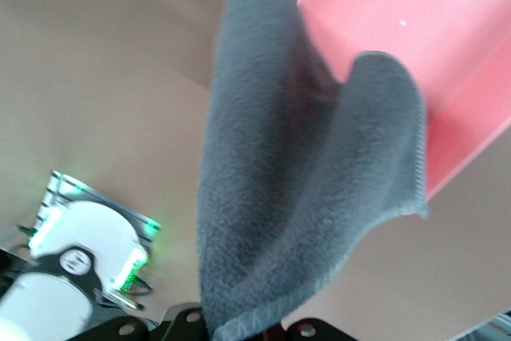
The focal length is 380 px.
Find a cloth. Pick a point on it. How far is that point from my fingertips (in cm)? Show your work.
Where the fingertips would meet: pixel (230, 288), depth ≈ 16.4 cm
Cloth: pixel (313, 158), depth ≈ 14.7 cm
Ahead = object depth − fingertip depth = 14.7 − 16.4 = -1.7 cm
Right of the fingertips ≈ 3.3 cm
Down from the fingertips ≈ -5.6 cm
Total distance = √(ahead² + right² + down²) = √((-1.7)² + 3.3² + (-5.6)²) = 6.7 cm
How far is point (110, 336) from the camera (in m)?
0.105
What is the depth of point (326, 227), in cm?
12.1
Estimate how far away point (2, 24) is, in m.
0.491
